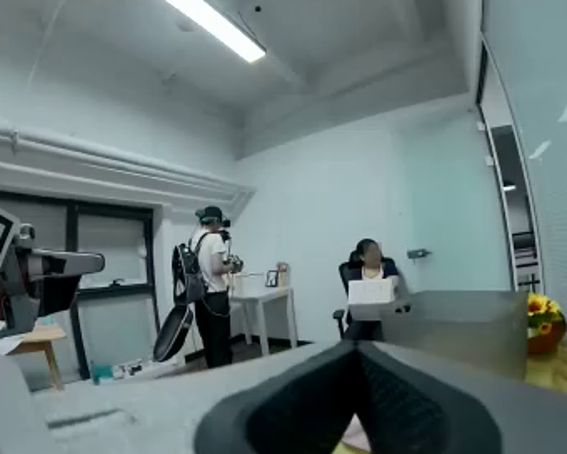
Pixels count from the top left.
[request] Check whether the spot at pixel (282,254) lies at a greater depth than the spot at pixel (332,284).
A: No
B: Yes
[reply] B
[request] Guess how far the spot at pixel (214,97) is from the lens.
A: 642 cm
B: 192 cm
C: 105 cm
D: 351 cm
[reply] D
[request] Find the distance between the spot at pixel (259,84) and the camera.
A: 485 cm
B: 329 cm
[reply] B
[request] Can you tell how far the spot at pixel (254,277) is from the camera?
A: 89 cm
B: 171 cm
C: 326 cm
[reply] C
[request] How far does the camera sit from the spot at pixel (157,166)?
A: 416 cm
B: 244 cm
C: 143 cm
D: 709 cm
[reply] B
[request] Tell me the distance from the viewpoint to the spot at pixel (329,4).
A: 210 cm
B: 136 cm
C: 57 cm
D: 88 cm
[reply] A
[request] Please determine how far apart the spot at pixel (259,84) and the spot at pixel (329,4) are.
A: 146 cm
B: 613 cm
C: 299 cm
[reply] A
